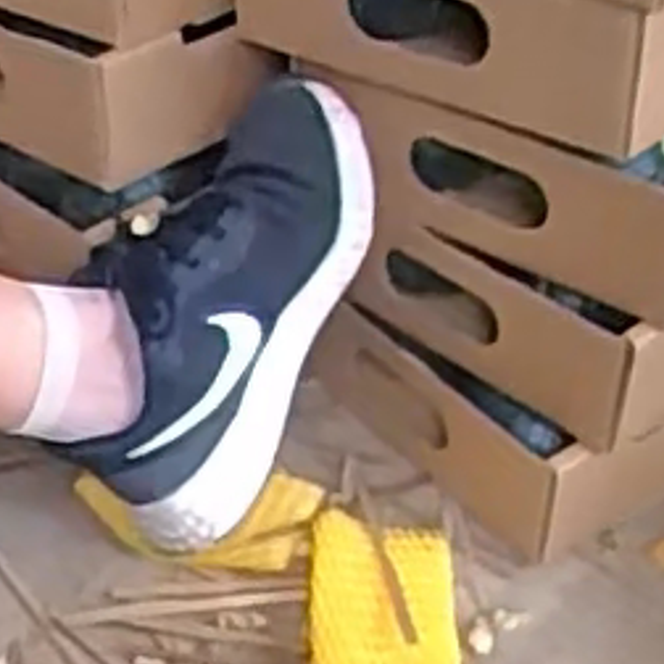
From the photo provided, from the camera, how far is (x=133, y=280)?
2.247 ft

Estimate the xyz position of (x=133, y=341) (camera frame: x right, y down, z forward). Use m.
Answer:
(-0.090, 0.004, 0.666)

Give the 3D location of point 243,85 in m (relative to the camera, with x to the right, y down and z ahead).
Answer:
(-0.045, -0.125, 0.755)

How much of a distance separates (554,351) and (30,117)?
0.279 meters

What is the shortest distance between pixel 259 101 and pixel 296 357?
0.125 m

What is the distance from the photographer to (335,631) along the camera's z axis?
680 millimetres

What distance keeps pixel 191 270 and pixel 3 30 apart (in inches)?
6.07

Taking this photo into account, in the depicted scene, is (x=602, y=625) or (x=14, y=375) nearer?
(x=14, y=375)

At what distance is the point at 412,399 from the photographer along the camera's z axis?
76.6cm

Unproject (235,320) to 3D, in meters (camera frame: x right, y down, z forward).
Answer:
(-0.045, -0.006, 0.701)

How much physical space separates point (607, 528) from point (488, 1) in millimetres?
272

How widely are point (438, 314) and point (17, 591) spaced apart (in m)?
0.249

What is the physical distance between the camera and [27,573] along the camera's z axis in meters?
0.720

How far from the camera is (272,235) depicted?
0.707m

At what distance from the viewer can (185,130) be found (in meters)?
0.739

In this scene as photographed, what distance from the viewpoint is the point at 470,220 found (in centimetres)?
71.6

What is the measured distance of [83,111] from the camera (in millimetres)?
700

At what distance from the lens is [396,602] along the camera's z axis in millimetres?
687

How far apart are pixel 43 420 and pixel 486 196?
23.6 centimetres

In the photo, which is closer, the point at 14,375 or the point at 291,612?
the point at 14,375
